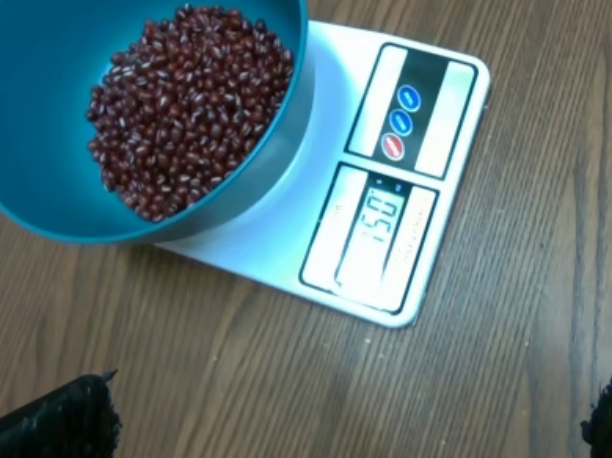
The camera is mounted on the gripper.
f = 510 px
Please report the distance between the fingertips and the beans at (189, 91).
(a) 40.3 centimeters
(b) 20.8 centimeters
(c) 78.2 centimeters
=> b
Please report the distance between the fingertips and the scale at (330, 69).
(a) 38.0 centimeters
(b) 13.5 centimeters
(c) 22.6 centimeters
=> c
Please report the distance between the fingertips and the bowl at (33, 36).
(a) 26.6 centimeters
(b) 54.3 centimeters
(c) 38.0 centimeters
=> a
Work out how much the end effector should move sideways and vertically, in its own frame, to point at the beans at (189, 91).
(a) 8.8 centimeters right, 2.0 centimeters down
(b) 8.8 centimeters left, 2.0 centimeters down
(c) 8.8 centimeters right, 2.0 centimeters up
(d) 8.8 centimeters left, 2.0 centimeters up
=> d
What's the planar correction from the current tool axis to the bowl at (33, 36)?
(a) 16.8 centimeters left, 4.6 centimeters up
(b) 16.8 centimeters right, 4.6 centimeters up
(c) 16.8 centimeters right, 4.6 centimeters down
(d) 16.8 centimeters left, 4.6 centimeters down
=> a
